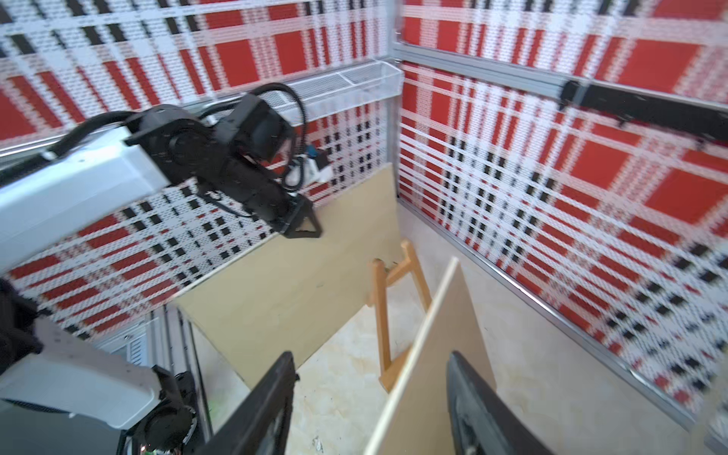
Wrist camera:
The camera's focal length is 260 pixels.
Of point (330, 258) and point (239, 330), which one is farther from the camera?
point (330, 258)
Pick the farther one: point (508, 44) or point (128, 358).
point (128, 358)
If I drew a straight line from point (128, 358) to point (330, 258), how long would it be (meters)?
0.534
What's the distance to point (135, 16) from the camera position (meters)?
0.401
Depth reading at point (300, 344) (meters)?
0.537
